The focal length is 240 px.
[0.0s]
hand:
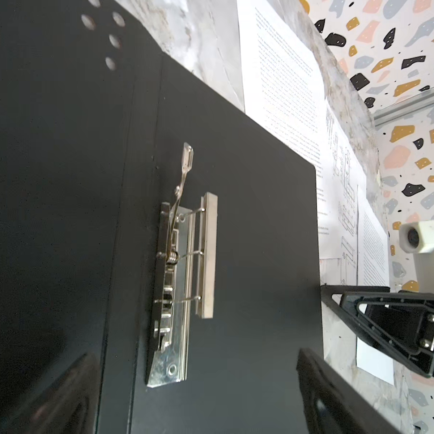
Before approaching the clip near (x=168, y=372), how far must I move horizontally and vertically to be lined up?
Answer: left 0.017 m / down 0.042 m
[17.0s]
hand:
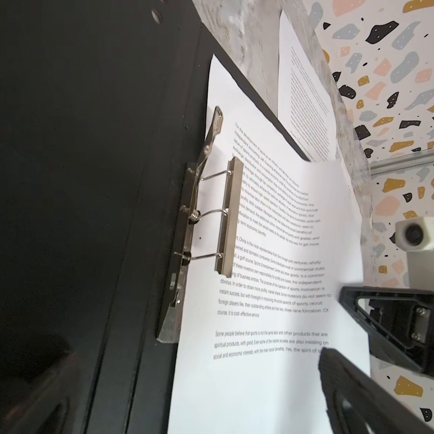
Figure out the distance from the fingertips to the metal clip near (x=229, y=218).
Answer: approximately 0.074 m
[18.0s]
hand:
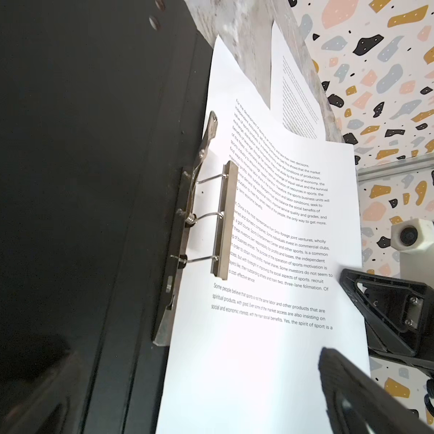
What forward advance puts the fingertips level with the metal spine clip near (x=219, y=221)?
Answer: approximately 0.068 m
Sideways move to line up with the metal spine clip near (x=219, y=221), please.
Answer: right 0.013 m
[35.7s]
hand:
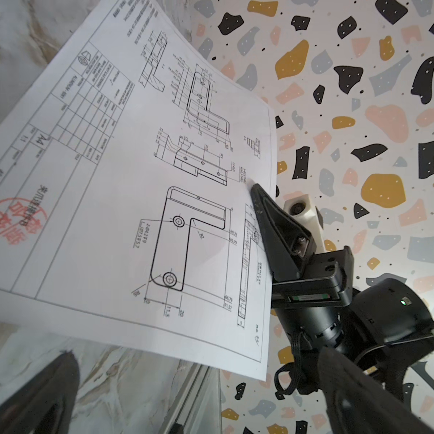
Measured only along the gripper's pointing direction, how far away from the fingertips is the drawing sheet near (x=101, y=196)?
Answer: approximately 0.077 m
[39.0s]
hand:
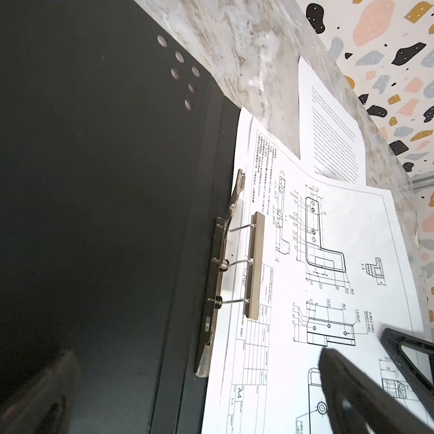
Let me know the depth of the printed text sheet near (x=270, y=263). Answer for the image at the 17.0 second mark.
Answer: approximately 0.215 m
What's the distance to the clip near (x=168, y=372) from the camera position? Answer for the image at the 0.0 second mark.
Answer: approximately 0.138 m
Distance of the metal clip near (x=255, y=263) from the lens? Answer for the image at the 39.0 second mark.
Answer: approximately 0.163 m
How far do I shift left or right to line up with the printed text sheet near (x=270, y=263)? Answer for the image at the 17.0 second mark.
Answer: right 0.066 m
